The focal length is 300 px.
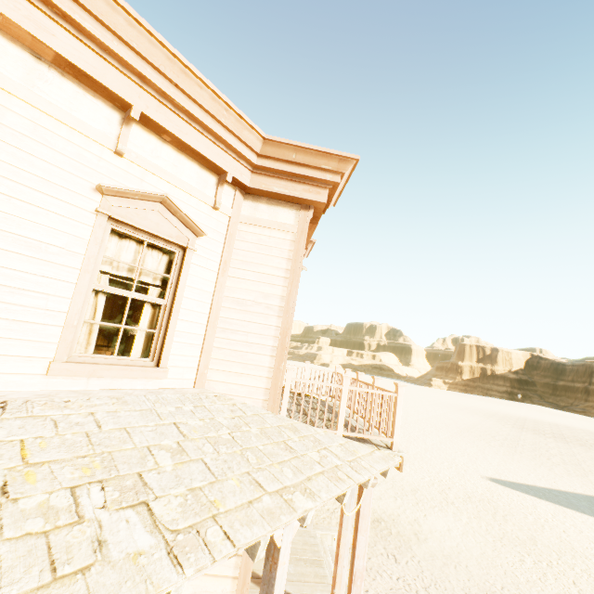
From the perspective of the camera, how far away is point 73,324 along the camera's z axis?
3188 mm

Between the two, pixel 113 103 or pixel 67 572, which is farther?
pixel 113 103

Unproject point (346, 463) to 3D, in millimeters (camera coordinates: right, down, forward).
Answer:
(638, 2141, 3816)

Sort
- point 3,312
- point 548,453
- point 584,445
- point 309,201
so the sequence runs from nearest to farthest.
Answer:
point 3,312 < point 309,201 < point 548,453 < point 584,445

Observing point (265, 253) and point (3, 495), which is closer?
point (3, 495)

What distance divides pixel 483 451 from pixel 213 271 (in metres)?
24.0

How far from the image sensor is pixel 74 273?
3213mm

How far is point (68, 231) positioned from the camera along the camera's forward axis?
10.4ft

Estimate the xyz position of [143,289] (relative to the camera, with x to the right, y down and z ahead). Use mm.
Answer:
(-6748, -347, 13047)

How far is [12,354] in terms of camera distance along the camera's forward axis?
112 inches

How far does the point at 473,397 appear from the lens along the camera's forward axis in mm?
72812

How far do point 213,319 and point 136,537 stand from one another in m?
2.92

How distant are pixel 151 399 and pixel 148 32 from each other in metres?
4.15

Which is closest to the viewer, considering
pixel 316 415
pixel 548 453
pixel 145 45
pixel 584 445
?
pixel 145 45

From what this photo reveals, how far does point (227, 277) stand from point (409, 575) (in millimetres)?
8176

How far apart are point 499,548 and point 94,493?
11.7 meters

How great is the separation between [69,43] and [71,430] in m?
3.74

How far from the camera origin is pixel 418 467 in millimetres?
14945

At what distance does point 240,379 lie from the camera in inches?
179

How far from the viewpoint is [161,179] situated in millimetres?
3943

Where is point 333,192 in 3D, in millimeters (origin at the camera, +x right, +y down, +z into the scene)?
(642, -1829, 5203)

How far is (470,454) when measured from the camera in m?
19.2

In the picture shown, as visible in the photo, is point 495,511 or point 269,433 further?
point 495,511
